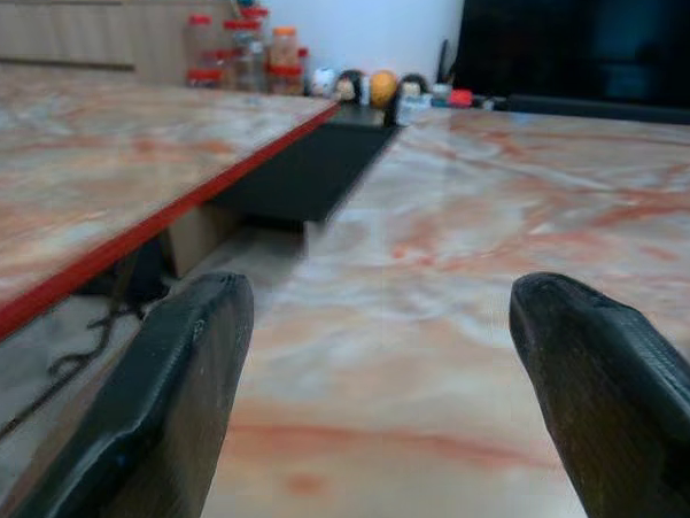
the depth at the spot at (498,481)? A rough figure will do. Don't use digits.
Eighteen centimetres
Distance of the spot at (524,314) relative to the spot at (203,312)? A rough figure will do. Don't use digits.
Six centimetres
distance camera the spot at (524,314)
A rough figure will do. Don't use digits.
Ten centimetres
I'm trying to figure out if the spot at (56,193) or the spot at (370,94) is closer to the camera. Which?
The spot at (56,193)
